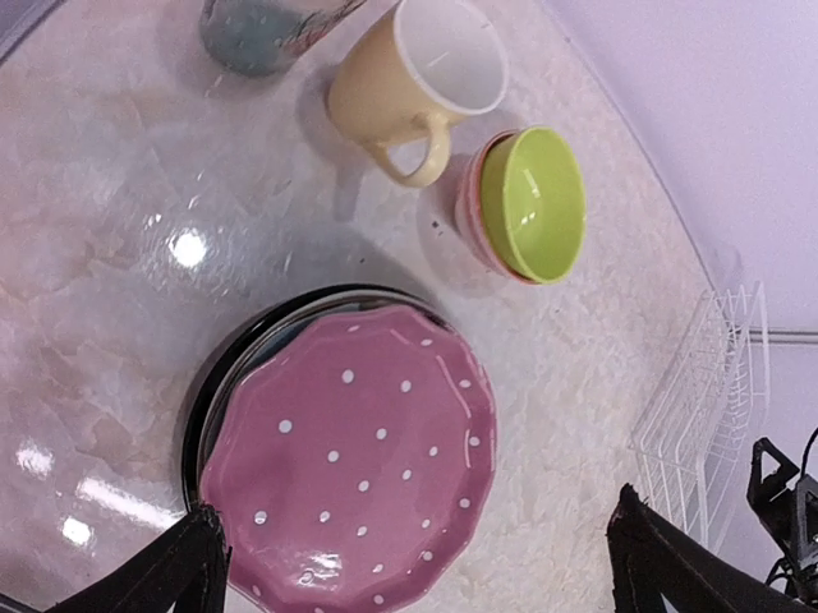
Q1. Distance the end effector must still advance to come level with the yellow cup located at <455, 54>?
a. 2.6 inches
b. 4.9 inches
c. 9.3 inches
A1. c. 9.3 inches

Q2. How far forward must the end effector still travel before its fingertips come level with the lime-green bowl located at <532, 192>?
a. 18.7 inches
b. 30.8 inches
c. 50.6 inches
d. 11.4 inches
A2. d. 11.4 inches

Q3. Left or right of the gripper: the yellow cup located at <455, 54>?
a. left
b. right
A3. b. right

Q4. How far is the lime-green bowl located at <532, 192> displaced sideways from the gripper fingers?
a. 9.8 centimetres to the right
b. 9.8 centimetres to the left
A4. a. 9.8 centimetres to the right

